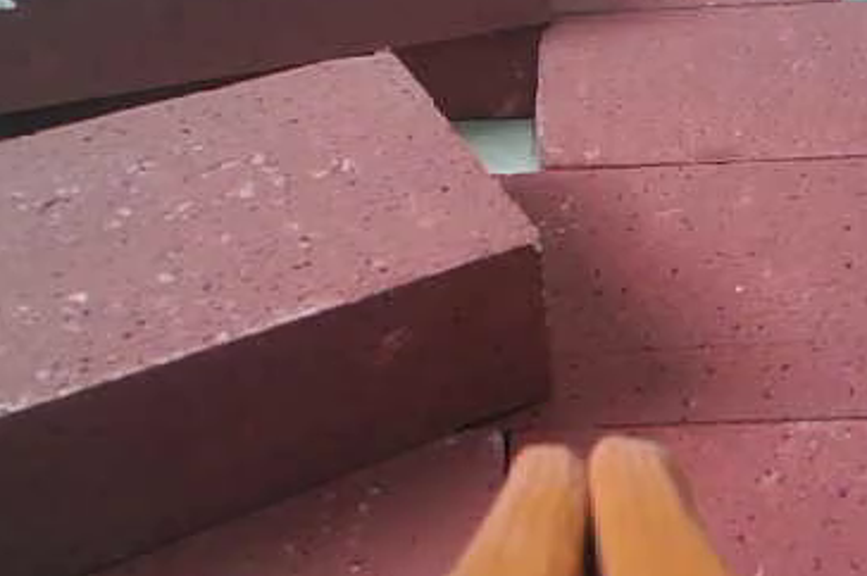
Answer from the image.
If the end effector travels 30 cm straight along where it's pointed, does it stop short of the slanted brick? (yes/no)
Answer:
no
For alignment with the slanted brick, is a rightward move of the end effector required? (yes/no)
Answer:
no
